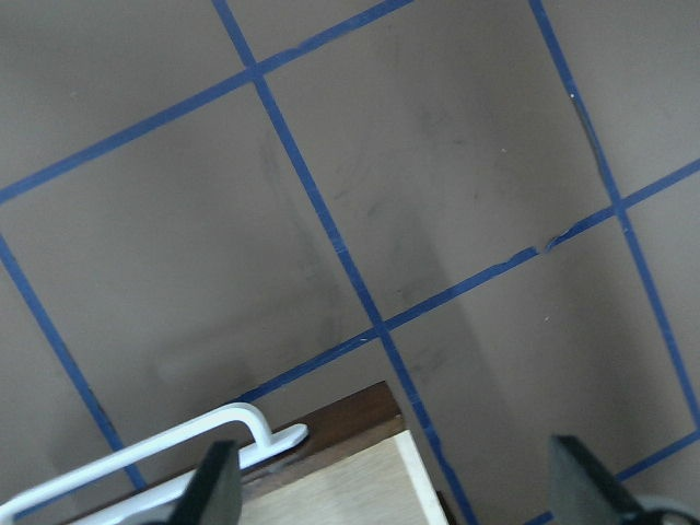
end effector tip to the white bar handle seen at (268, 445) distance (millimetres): 154
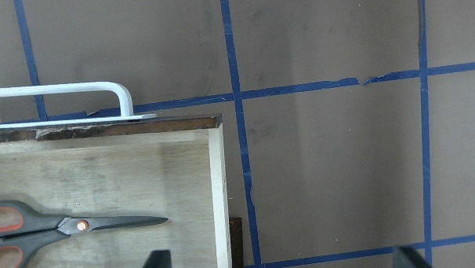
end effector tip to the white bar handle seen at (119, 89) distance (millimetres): 212
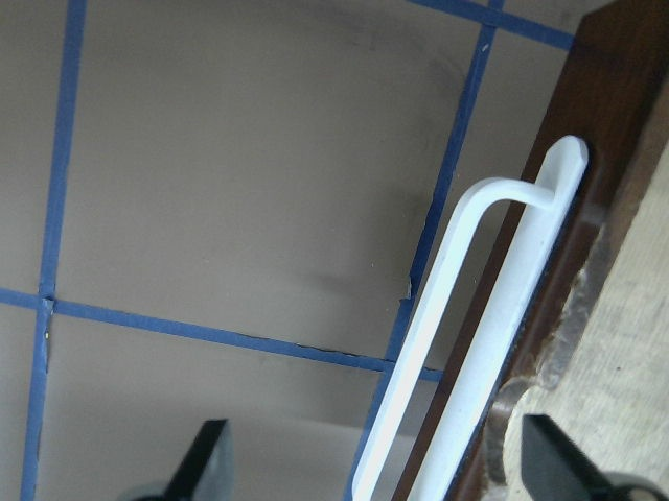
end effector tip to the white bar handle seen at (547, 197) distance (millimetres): 104
